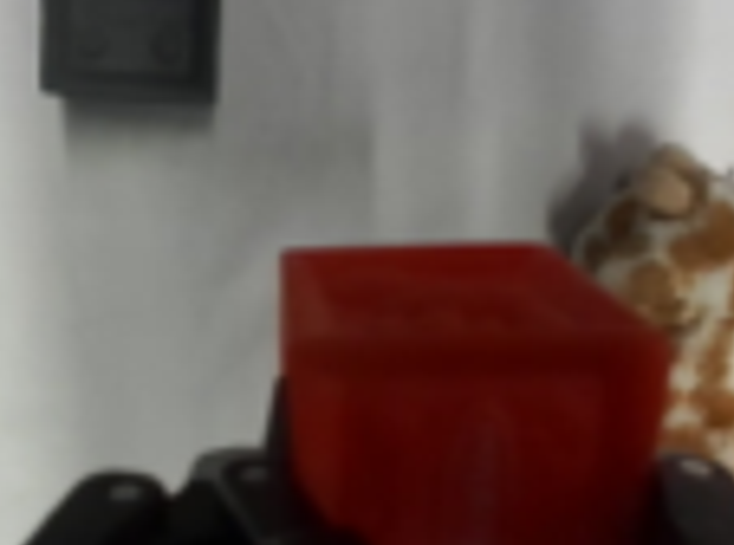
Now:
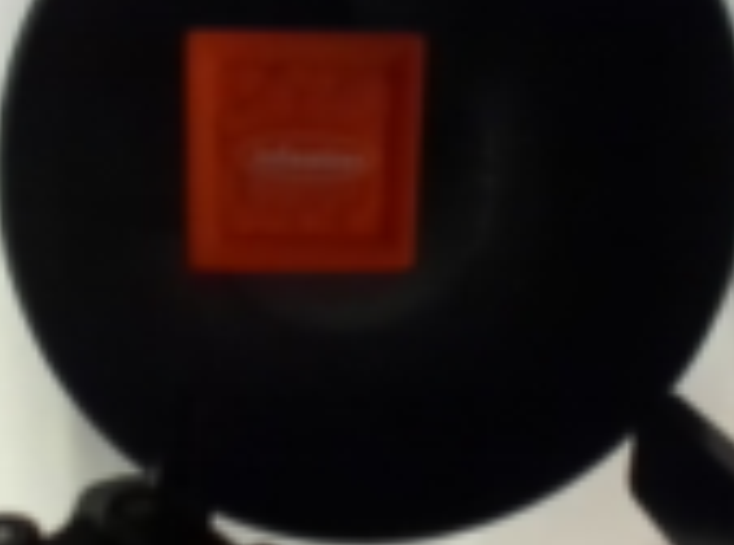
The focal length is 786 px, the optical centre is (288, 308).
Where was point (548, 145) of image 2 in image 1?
out of view
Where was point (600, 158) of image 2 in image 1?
out of view
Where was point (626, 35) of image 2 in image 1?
out of view
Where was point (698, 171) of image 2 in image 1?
out of view
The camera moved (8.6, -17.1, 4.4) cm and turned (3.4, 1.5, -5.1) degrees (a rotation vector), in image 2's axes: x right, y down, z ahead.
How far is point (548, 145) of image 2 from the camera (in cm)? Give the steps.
Match in image 1: out of view, so can't triangulate
Depth ≈ 23.8 cm
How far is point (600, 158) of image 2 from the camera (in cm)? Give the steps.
Match in image 1: out of view, so can't triangulate
Depth ≈ 22.6 cm
